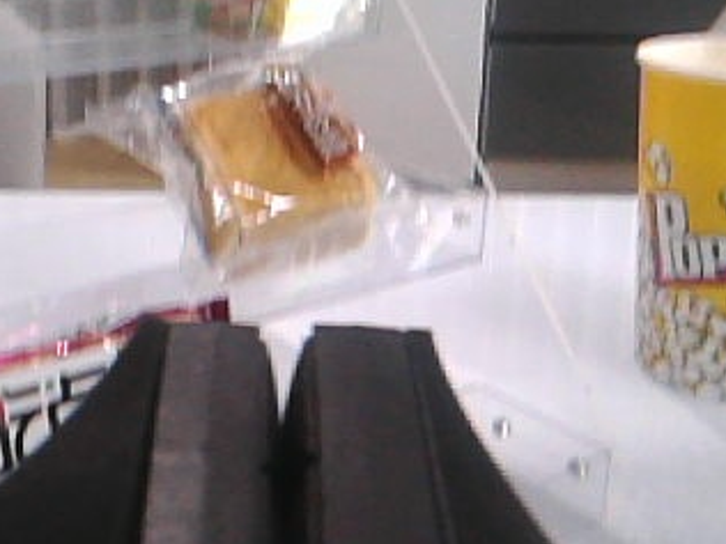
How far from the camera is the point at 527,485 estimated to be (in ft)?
1.782

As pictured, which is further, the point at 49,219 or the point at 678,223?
the point at 49,219

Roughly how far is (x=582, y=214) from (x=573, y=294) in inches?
6.76

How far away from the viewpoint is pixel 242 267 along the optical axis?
450 millimetres

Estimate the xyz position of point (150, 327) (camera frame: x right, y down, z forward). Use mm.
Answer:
(-21, 6, 113)

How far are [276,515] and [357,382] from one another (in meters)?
0.019

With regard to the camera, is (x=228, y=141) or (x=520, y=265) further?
(x=520, y=265)

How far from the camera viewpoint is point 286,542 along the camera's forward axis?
0.085 metres

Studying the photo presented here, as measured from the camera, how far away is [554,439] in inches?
23.15

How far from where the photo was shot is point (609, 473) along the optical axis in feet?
1.824

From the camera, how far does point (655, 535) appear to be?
0.514m

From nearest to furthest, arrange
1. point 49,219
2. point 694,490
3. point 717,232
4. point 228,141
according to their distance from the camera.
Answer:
point 228,141 < point 694,490 < point 717,232 < point 49,219

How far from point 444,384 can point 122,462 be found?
0.032m

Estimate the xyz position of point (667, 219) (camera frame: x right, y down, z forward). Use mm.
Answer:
(161, -29, 611)

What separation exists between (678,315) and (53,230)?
17.88 inches

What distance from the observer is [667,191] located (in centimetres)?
60.6

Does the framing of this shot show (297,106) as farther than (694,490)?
No

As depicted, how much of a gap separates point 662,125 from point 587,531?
21.5 centimetres

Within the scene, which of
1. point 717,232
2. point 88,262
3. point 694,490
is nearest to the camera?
point 694,490

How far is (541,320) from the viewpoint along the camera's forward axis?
72.8 centimetres

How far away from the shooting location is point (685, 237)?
0.607 meters

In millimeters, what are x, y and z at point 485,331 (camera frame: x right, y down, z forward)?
(75, 36, 705)

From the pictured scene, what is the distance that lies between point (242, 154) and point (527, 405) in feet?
0.773
